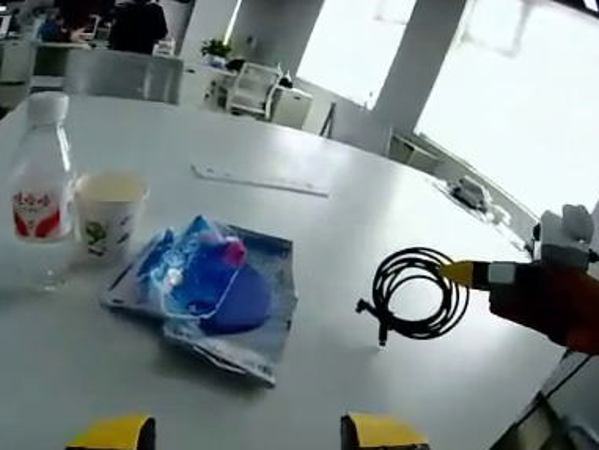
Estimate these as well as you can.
Is pixel (x=491, y=101) at less than 100cm from the camera? (Y/N)

N

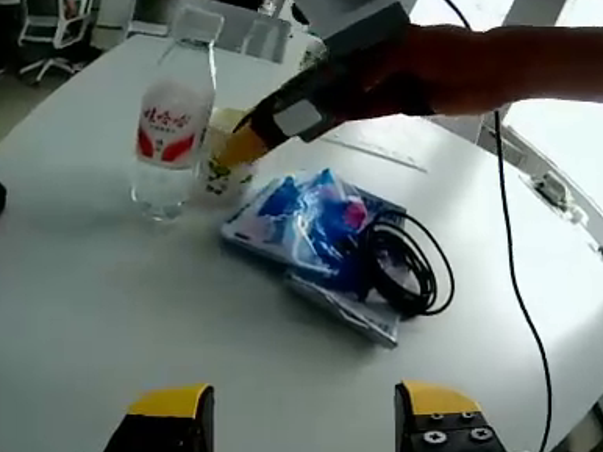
Is pixel (x=227, y=183) at less than 21cm from the camera? (Y/N)

N

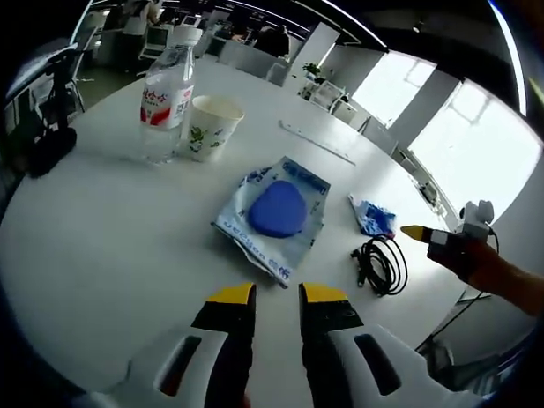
Is pixel (x=413, y=151) at less than 400cm from the camera? (Y/N)

Y

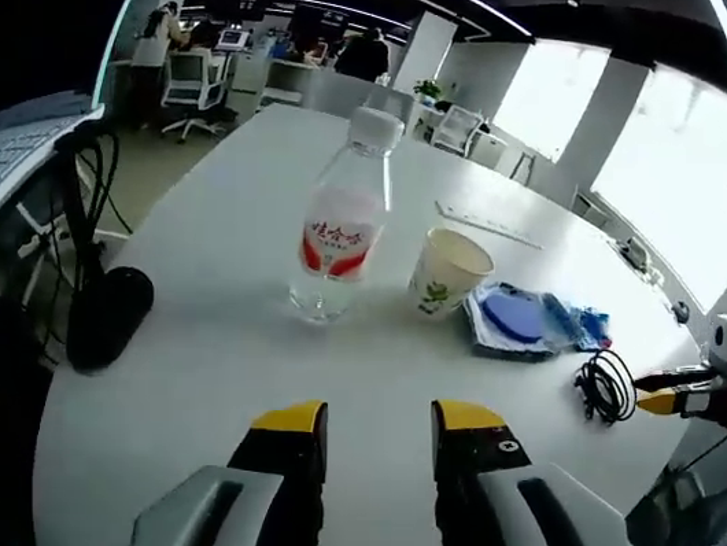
Is pixel (x=458, y=209) at less than 27cm from the camera? (Y/N)

N

